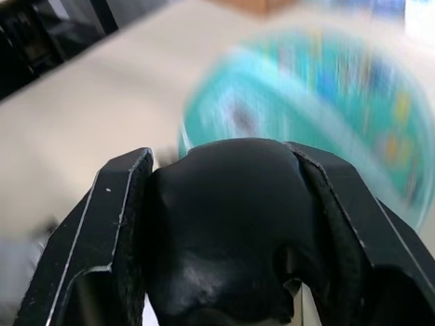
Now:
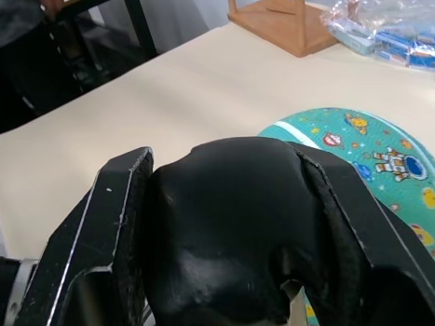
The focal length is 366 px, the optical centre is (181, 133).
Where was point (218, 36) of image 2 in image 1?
[178, 7]
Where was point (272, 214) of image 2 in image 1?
on the gripper
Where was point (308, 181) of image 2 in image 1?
on the gripper
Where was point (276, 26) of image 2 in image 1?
out of view
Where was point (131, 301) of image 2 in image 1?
on the gripper
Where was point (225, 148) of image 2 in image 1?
on the gripper
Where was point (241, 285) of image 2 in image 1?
on the gripper
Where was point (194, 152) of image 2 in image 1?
on the gripper
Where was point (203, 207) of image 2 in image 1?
on the gripper
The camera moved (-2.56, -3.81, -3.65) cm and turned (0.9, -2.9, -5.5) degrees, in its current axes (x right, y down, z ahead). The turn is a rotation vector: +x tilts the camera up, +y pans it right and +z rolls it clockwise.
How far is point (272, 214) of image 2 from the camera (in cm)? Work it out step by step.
In image 1: it moves with the camera, so can't triangulate
Estimated depth ~ 6.7 cm
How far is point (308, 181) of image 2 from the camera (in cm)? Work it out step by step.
In image 1: it moves with the camera, so can't triangulate
Estimated depth ~ 7.6 cm
